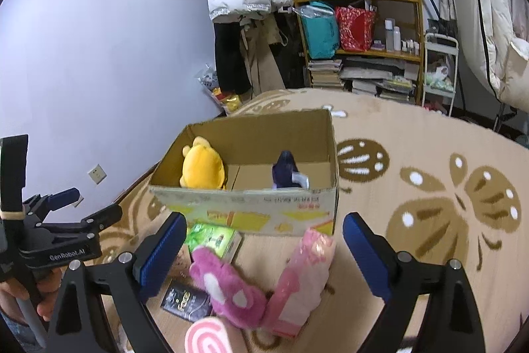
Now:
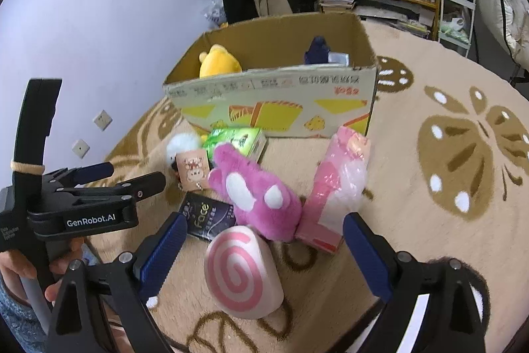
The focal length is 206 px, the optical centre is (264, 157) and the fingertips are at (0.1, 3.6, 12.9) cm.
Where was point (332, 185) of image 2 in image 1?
[292, 287]
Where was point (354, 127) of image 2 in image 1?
[320, 230]
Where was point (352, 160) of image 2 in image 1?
[314, 263]
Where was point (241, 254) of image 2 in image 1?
[213, 339]
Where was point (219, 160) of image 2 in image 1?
[197, 261]
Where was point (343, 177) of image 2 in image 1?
[304, 280]
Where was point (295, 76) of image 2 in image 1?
[260, 197]
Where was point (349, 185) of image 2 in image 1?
[309, 286]
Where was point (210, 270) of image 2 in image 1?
[189, 347]
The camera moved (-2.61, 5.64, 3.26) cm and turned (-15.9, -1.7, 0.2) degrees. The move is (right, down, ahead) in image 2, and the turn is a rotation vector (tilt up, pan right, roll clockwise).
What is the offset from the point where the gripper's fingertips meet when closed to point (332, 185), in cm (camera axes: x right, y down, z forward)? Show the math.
Match in image 1: (292, 287)
Lens distortion: significant, but it mostly cancels in the depth
Without the rotation = (292, 287) rotated by (15.9, 1.7, -0.2) degrees = (295, 218)
Disparity in x = 295 − 332 = -37 px
Pixels from centre = 295 − 264 = 31 px
Depth = (focal length × move right − pixels from centre × move ahead) ÷ disparity = (206 × (-2.61) − 31 × 3.26) ÷ (-37) = (-537.66 − 101.06) ÷ (-37) = -638.72 ÷ (-37) = 17.3 cm
Right of the camera ≈ 5.9 cm
Down from the camera ≈ 2.4 cm
Offset = (right, down, depth) − fingertips = (5.9, 2.4, 17.3) − (0.1, 3.6, 12.9) = (5.8, -1.2, 4.4) cm
If I closed now, would that point be between the fingertips? no
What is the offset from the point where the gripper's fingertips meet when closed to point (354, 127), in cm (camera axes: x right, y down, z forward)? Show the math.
Match in image 1: (320, 230)
Lens distortion: too large to triangulate
Depth ≈ 22.1 cm
Right of the camera ≈ 10.4 cm
Down from the camera ≈ -3.5 cm
Offset = (right, down, depth) − fingertips = (10.4, -3.5, 22.1) − (0.1, 3.6, 12.9) = (10.3, -7.1, 9.2) cm
If I closed now, would that point be between the fingertips? no
